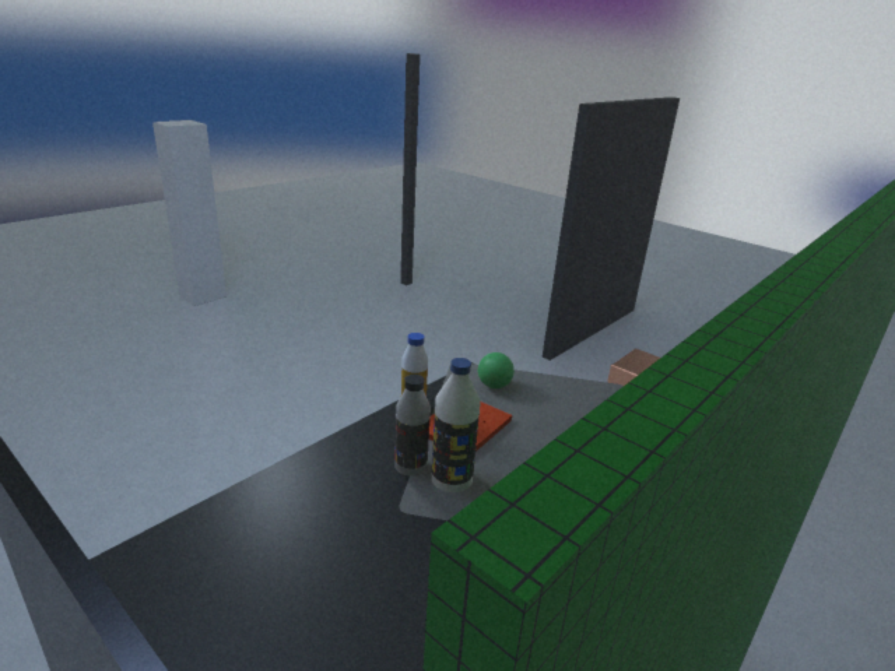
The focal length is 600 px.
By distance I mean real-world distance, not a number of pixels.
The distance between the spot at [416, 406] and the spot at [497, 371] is 31 cm.
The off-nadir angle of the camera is 63°.
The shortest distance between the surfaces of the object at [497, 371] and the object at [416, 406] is 25 cm.
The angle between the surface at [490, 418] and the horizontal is 0°.
